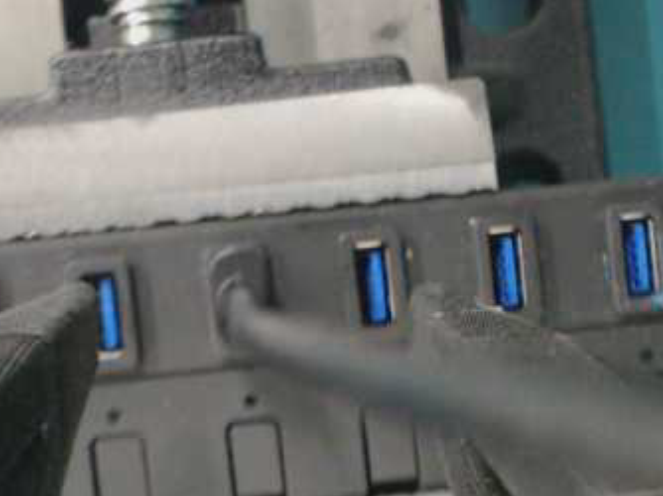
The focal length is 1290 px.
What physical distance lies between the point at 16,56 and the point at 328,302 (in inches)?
2.76

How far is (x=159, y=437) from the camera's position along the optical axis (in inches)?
7.68

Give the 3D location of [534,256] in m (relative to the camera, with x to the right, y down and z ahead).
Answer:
(0.031, 0.001, 0.201)

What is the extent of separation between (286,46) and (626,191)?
2.47 inches

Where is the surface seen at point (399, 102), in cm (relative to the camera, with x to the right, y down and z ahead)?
(1.1, -2.3, 20.1)

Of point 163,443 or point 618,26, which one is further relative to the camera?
point 618,26

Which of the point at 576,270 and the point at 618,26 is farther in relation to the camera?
the point at 618,26

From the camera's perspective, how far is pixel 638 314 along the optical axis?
20.4cm

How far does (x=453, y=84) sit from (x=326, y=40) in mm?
31

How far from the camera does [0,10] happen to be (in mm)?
219

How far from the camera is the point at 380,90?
7.93 inches

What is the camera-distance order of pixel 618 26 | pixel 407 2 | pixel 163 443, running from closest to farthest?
pixel 163 443
pixel 407 2
pixel 618 26

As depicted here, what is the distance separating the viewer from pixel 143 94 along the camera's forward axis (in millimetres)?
201

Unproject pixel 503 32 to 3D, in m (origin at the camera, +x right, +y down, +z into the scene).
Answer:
(0.033, -0.041, 0.248)

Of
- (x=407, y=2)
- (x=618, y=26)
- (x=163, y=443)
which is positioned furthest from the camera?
(x=618, y=26)

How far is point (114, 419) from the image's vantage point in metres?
0.19

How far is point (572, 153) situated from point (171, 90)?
0.08 m

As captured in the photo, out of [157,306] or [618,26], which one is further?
[618,26]

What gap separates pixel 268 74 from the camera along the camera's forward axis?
20.5cm

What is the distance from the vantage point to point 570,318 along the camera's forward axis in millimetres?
202

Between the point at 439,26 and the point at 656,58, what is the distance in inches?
2.26

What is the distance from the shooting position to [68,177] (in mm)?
196

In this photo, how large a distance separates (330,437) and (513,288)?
3.7cm
